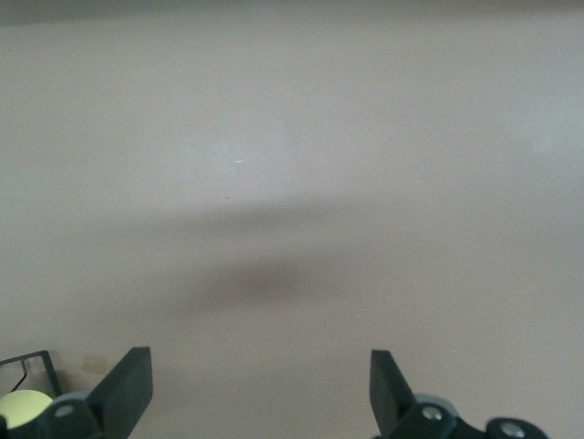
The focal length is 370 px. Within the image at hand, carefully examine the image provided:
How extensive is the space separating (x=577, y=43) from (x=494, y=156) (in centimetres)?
19.0

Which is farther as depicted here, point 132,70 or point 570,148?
point 570,148

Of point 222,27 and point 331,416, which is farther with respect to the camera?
point 331,416

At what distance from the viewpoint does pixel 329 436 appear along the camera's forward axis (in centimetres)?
52.6

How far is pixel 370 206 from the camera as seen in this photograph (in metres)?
0.500

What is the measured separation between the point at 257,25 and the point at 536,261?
0.502 m

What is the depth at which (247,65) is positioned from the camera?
0.466 meters

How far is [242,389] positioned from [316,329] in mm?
129

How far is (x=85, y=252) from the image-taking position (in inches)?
18.38

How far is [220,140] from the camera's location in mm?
472

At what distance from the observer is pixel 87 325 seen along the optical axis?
1.560 feet

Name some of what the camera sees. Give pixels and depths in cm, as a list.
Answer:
- yellow cup [17,408]: 39.5 cm

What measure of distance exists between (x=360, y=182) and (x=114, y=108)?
0.324 m

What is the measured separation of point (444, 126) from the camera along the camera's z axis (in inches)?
19.70

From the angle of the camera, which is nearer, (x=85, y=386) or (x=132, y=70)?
(x=132, y=70)

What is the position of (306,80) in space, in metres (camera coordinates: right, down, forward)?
(0.018, -0.178, 0.476)

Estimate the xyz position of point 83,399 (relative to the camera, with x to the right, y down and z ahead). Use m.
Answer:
(-0.064, 0.055, 0.113)

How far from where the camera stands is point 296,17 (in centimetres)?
46.7
